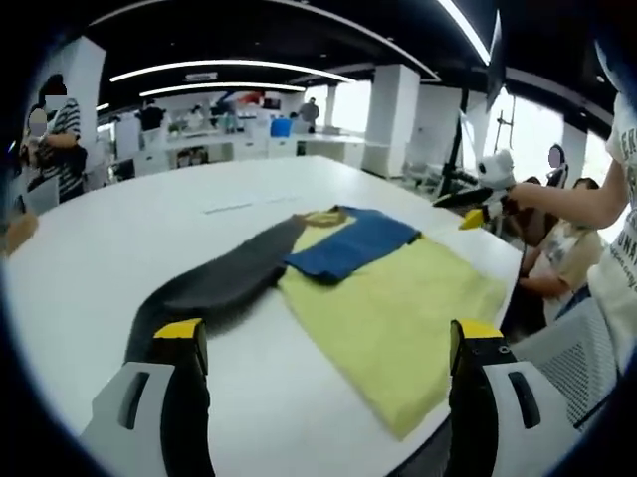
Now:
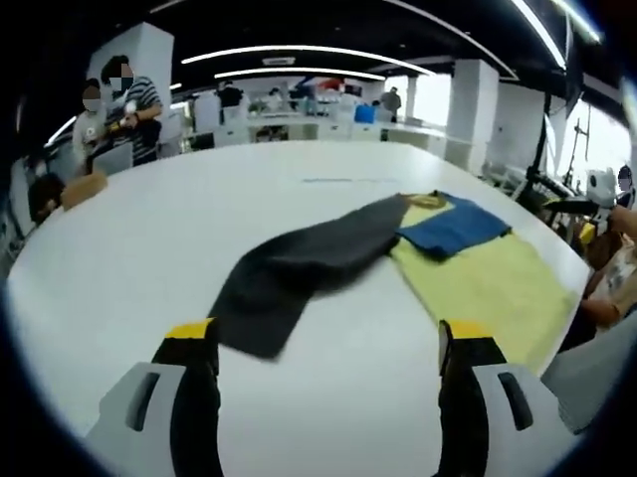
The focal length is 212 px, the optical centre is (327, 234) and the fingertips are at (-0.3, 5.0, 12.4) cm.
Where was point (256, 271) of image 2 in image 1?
[155, 315]
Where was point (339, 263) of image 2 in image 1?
[218, 305]
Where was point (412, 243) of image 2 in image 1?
[300, 271]
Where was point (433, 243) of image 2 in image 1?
[322, 268]
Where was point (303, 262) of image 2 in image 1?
[187, 308]
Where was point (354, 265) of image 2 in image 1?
[233, 304]
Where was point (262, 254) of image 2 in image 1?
[159, 298]
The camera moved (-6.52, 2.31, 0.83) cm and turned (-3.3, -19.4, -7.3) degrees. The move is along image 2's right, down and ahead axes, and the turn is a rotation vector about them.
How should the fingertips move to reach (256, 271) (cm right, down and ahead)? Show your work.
Same point in image 1: (155, 315)
Lens distortion: too large to triangulate
Depth by eye ≈ 22.4 cm
Right of the camera ≈ -8.0 cm
Down from the camera ≈ 4.2 cm
From the fingertips = (right, down, depth) - fingertips = (-8.0, 4.2, 22.4) - (-0.3, 5.0, 12.4) = (-7.7, -0.8, 10.0) cm
Would the fingertips close on that exact spot? no
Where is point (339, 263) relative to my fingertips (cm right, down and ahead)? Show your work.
Same point in image 1: (218, 305)
Lens distortion: too large to triangulate
Depth by eye ≈ 24.2 cm
Right of the camera = (x - centre x) · depth / focal length = (339 - 327) · 24.2 / 212 = 1.4 cm
Down from the camera = (y - centre y) · depth / focal length = (263 - 234) · 24.2 / 212 = 3.3 cm
From the fingertips = (right, down, depth) - fingertips = (1.4, 3.3, 24.2) - (-0.3, 5.0, 12.4) = (1.7, -1.7, 11.8) cm
Would the fingertips close on that exact spot? no
